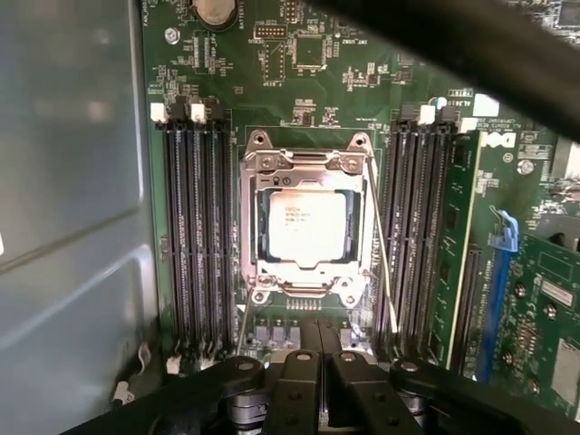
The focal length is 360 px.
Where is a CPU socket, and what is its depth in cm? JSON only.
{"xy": [306, 219], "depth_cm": 19.9}
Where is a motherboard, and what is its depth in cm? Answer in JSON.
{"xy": [266, 90], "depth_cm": 19.1}
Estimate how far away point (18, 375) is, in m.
0.118
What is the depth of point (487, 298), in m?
0.216
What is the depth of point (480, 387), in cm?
9.4
